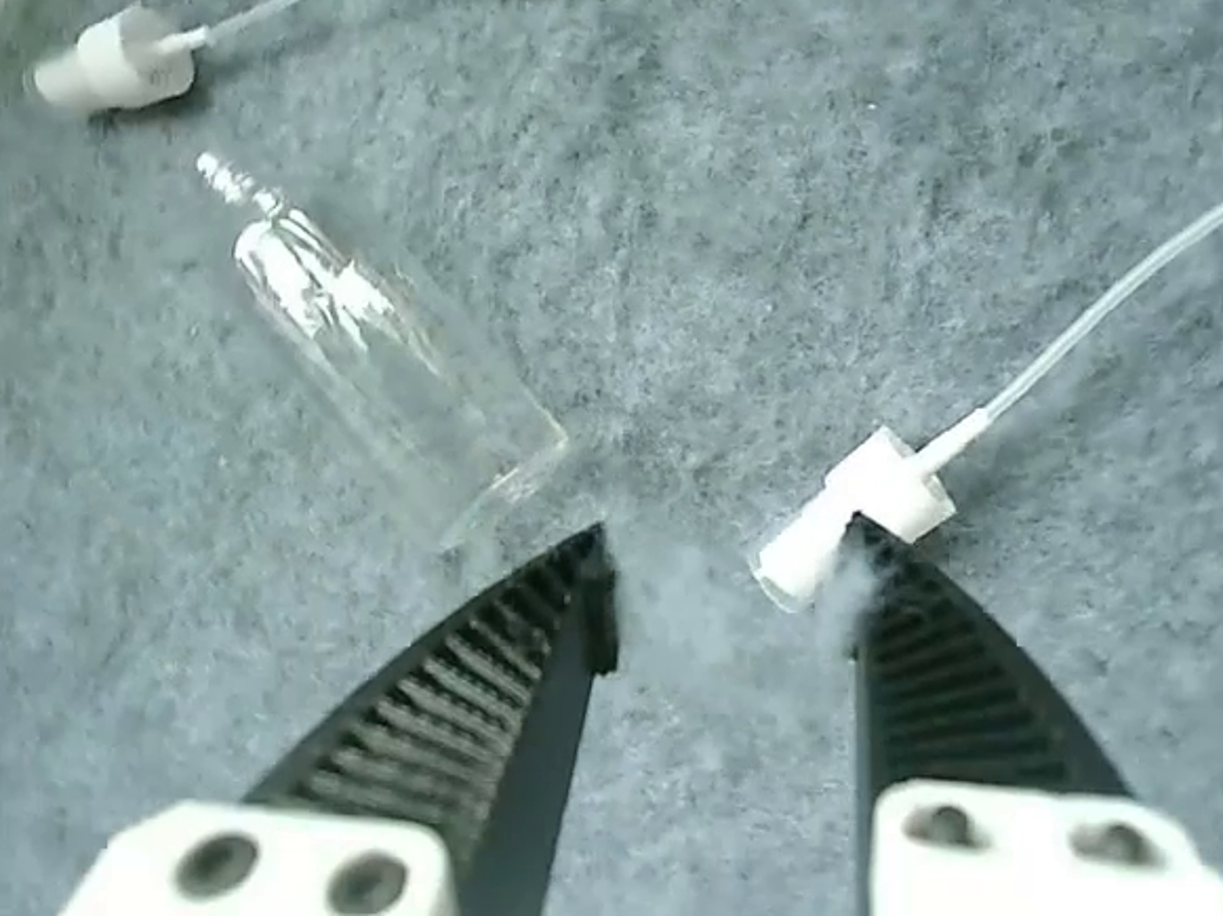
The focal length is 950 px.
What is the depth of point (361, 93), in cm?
24.2
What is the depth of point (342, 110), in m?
0.24
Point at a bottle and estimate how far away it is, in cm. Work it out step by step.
Pixel: (462, 441)
Edges: (271, 190), (509, 506)
Span in pixels = √((509 − 271)² + (506 − 190)²) = 396 px
Actual span ≈ 10.5 cm
Distance from the camera = focal length × actual span / span in pixels = 950 × 10.5 / 396 = 25.2 cm
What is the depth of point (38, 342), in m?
0.28
